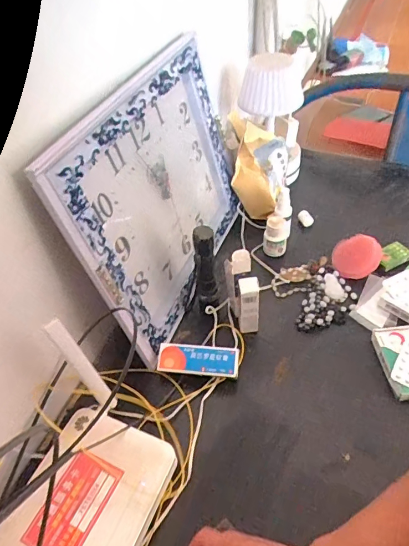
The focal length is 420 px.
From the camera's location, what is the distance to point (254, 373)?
0.569 m

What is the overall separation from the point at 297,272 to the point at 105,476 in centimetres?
40.2

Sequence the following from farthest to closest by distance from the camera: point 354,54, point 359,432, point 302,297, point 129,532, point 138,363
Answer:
point 354,54, point 302,297, point 138,363, point 359,432, point 129,532

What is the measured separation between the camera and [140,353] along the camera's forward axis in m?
0.560

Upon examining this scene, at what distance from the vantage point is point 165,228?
61.6cm

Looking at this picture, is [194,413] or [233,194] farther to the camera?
[233,194]

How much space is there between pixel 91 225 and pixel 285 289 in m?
0.337

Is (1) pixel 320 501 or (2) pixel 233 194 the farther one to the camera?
(2) pixel 233 194

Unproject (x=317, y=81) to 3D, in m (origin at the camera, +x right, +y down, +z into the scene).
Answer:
(0.403, -0.681, 1.488)

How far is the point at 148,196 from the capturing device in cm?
56.9

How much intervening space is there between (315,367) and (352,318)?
0.097m

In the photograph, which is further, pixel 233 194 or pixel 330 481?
pixel 233 194

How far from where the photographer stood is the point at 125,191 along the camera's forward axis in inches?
20.65

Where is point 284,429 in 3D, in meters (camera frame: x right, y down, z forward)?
(0.099, 0.194, 0.517)

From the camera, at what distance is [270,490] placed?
0.474 metres

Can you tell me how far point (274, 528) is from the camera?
0.452 meters

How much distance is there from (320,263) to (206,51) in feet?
2.355

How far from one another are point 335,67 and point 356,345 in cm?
132.4

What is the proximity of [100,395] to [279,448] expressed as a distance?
22.3 centimetres

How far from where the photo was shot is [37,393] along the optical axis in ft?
1.547

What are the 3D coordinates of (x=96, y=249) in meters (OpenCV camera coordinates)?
(-0.119, -0.025, 0.460)

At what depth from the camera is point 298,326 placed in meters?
0.615

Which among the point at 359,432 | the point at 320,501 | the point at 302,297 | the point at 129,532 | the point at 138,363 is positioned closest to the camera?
the point at 129,532
